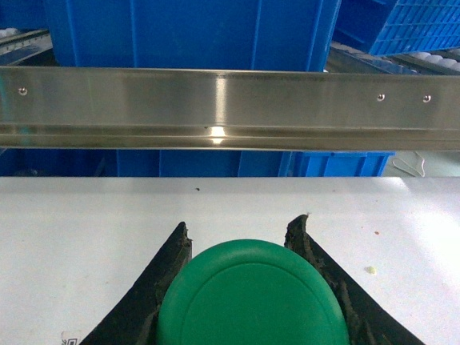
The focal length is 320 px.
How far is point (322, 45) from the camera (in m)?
0.378
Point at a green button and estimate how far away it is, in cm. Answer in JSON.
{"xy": [246, 292], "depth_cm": 6.6}
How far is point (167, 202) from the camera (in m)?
0.434
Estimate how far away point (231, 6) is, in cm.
33.8
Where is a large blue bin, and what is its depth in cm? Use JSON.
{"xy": [212, 14], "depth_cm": 34.3}
